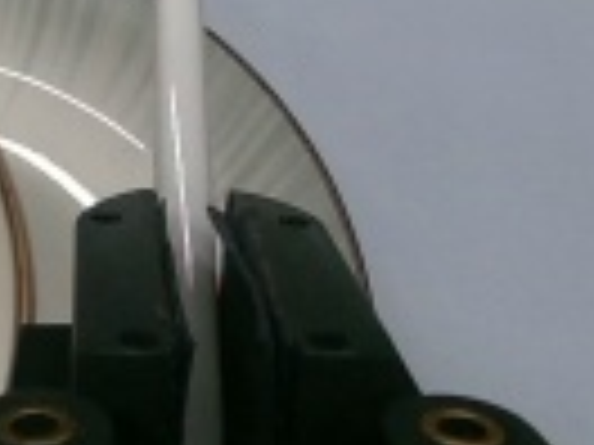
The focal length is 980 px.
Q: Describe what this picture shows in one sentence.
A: Two black gripper fingers are on either side of a slim white rod, with a round, shiny, pale object behind them on a plain bluish-grey surface.
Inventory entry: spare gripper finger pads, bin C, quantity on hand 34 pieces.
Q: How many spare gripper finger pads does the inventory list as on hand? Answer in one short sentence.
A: The inventory lists 34 pieces on hand.
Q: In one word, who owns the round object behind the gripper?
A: Unknown
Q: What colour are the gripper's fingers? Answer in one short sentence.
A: The gripper's fingers are black.
Q: i need the depth for point (542, 307)
[cm] Spell it out.
A: twenty-one centimetres
